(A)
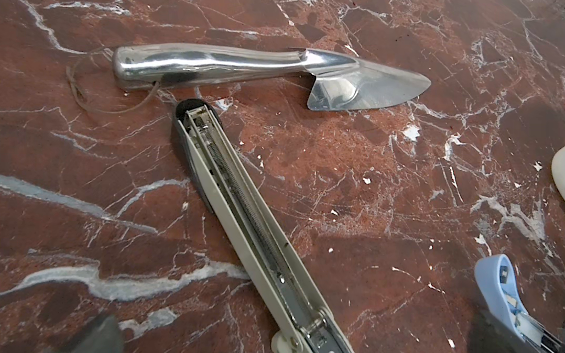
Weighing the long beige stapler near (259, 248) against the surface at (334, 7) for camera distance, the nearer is the long beige stapler near (259, 248).
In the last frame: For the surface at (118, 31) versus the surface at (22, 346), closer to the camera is the surface at (22, 346).
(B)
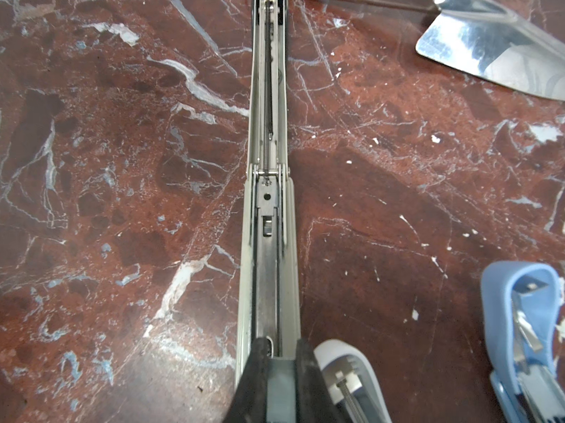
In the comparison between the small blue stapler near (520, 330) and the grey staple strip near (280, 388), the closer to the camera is the grey staple strip.
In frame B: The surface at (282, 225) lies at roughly 12.7 centimeters from the camera.
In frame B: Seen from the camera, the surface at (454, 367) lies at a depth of 13.3 centimeters.
